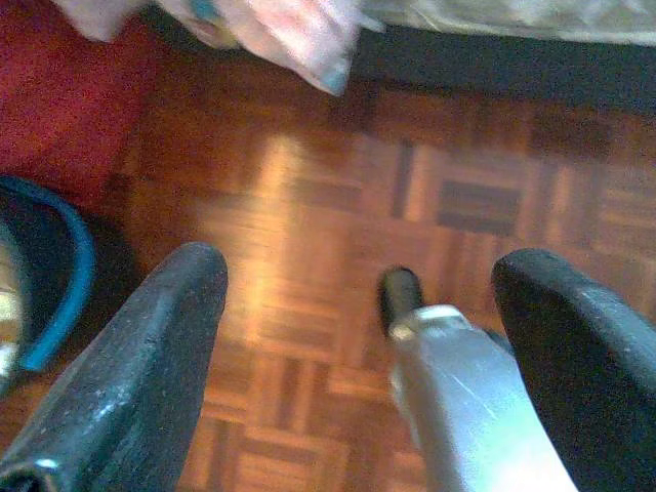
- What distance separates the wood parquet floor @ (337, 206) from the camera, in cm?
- 68cm
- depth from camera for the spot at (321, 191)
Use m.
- 0.68m
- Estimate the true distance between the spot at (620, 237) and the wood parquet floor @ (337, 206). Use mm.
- 472mm
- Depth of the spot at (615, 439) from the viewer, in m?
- 0.06m
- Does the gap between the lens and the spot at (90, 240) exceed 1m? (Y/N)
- N
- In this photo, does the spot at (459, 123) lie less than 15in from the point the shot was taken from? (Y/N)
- N
